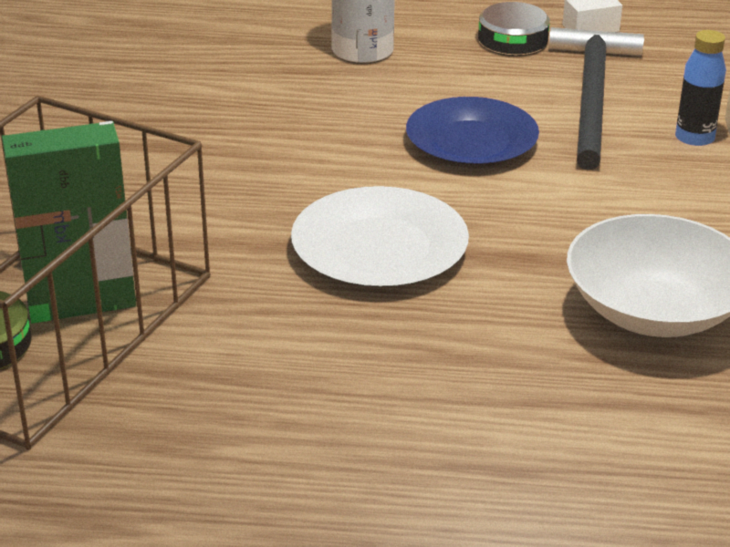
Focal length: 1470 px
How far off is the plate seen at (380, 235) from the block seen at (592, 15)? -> roughly 52 centimeters
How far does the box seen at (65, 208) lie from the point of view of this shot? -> About 127 centimeters from the camera.
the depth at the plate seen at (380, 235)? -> Somewhere near 144 centimeters.
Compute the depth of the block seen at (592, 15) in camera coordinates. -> About 179 centimeters.
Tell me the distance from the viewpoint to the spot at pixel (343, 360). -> Roughly 129 centimeters.
